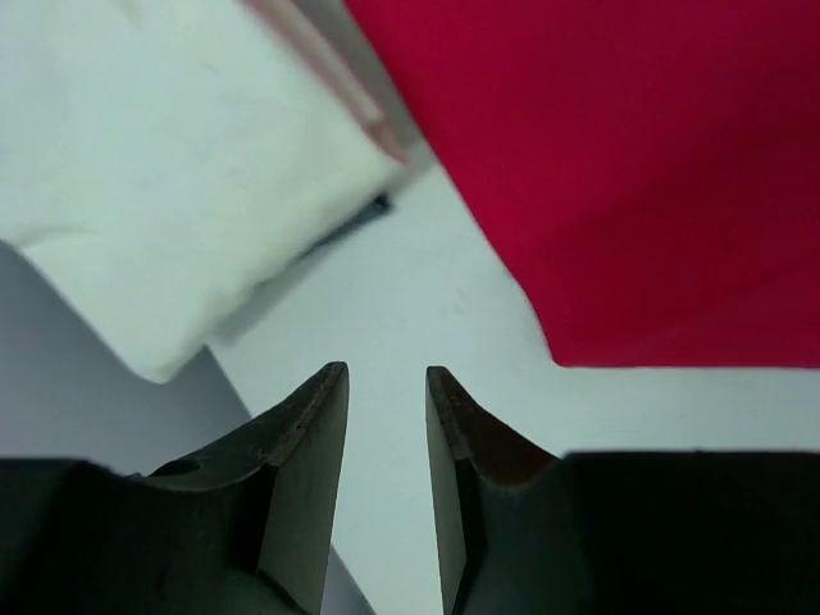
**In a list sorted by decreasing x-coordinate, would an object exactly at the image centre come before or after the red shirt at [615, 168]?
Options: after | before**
after

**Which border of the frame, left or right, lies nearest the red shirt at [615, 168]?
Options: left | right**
right

